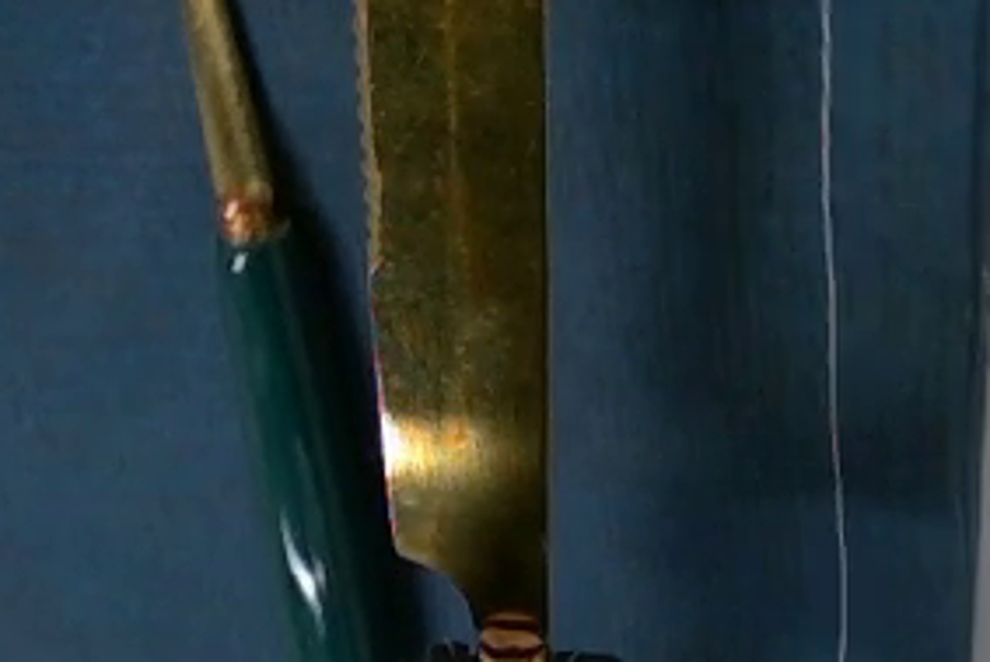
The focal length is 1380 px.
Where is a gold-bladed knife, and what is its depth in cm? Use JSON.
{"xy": [453, 138], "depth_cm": 10.7}
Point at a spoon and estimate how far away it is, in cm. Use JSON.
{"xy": [299, 485], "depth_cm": 17.9}
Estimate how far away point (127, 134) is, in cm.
16.9
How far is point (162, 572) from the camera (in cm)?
21.5
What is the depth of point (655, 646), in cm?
18.3
